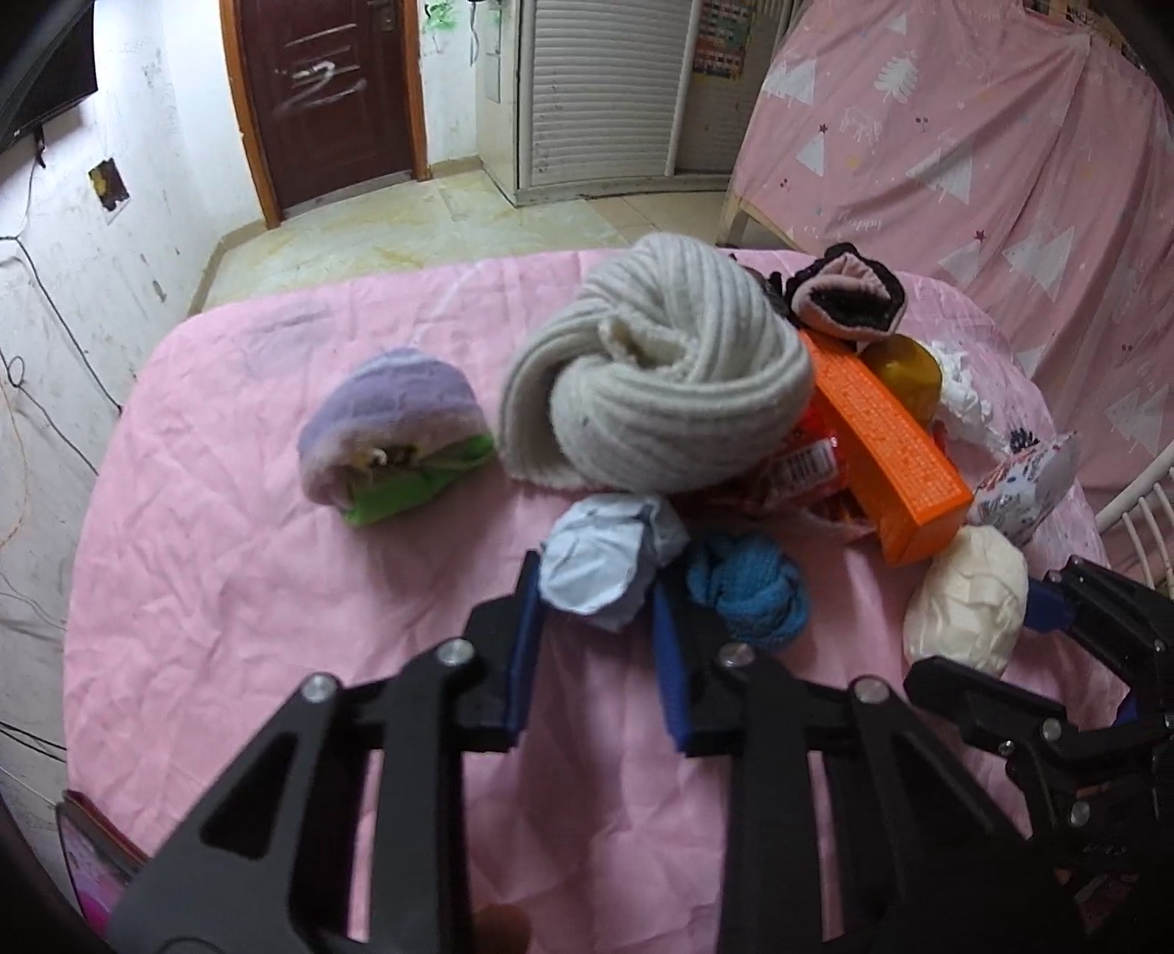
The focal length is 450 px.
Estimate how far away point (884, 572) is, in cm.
13.3
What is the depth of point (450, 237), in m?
1.546
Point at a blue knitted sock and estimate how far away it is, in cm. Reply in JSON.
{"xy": [748, 587], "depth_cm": 10.3}
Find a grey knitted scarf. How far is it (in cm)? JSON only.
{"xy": [660, 388], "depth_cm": 9.0}
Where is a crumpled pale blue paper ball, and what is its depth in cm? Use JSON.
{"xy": [604, 557], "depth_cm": 10.3}
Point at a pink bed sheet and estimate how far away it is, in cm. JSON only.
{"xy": [219, 587], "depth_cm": 10.7}
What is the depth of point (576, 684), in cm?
10.9
